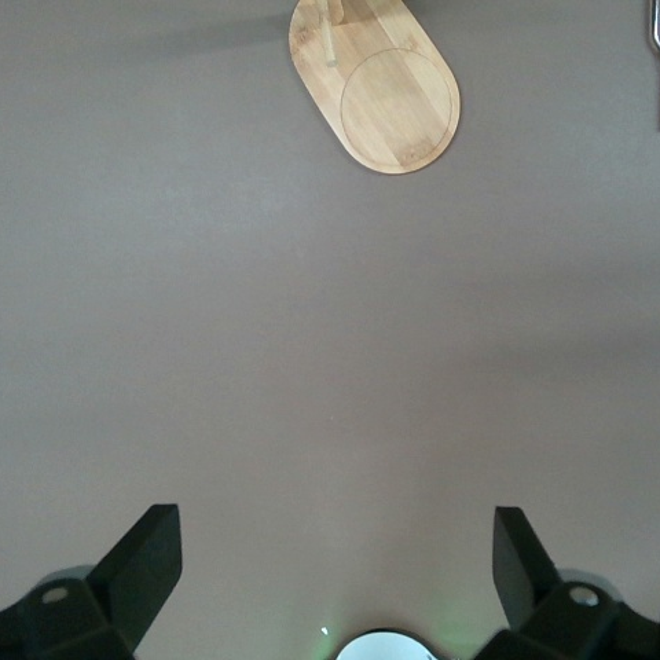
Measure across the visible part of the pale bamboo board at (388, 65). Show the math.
True span: about 13.9 cm
Opposite edges: (320, 111), (430, 38)
Span in the image = sqrt((430 - 320)^2 + (111 - 38)^2) = 132 px
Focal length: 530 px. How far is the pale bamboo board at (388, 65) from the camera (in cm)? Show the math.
Depth = focal length * true span / span in the image = 530 * 13.9 / 132 = 55.8 cm
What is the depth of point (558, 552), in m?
0.683
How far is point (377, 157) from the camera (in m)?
0.588
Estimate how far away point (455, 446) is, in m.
0.659
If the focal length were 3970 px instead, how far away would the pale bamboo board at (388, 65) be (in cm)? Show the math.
Depth = focal length * true span / span in the image = 3970 * 13.9 / 132 = 418.1 cm
